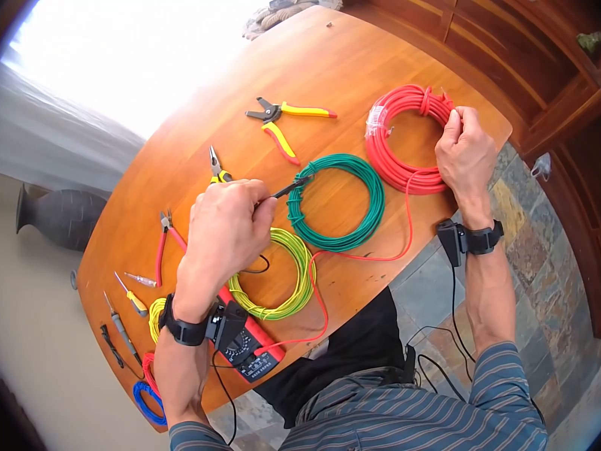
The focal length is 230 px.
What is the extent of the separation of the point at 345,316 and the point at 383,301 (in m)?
0.26

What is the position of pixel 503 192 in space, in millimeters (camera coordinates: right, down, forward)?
(1081, -174, 867)

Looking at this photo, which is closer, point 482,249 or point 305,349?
point 482,249

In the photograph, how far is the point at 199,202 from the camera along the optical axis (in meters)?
0.22

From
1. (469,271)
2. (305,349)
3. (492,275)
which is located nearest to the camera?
(492,275)

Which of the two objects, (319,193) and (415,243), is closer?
(415,243)

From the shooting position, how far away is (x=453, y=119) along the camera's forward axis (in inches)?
9.37

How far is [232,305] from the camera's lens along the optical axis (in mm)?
245

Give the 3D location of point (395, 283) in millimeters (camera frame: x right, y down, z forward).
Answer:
(424, 261, 950)

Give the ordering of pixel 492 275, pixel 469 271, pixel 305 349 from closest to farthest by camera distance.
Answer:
pixel 492 275
pixel 469 271
pixel 305 349

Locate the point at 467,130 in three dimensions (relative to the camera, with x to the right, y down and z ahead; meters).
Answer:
(0.203, -0.117, 0.209)

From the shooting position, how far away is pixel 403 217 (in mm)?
313

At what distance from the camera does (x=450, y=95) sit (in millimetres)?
307

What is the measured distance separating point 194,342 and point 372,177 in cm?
31.3

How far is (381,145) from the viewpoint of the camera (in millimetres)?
298

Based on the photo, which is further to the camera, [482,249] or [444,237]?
[444,237]

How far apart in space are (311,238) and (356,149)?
15.8 centimetres

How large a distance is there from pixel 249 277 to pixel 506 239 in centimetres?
123.1

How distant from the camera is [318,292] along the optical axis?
327 mm

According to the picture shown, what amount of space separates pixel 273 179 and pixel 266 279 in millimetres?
158

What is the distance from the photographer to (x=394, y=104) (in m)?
0.30

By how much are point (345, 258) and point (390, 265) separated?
0.219 feet

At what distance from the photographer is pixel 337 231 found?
33.7 cm
